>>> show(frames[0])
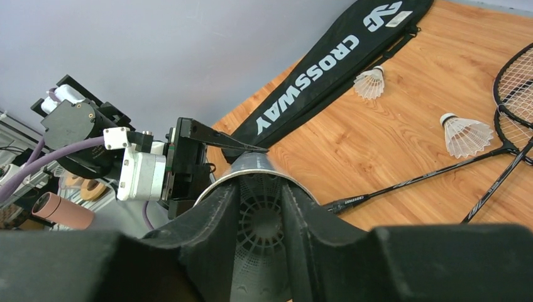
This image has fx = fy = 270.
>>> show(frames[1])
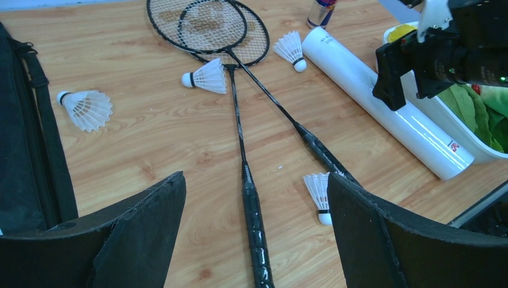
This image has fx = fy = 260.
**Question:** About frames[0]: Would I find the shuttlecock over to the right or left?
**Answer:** right

